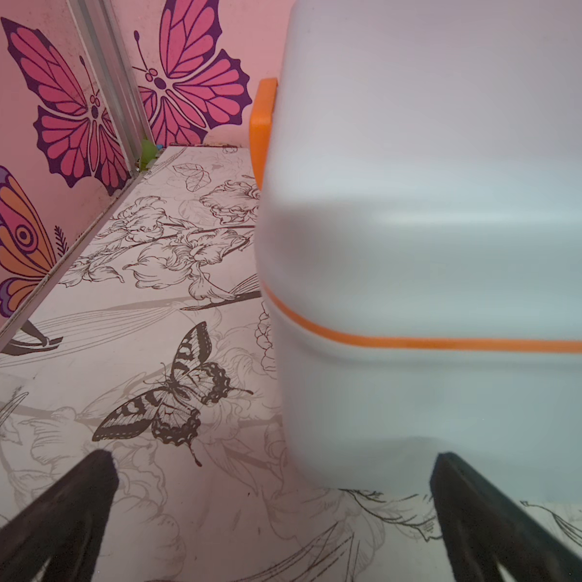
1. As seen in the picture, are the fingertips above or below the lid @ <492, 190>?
Below.
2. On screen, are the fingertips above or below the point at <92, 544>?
Above.
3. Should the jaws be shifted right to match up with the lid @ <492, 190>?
Yep.
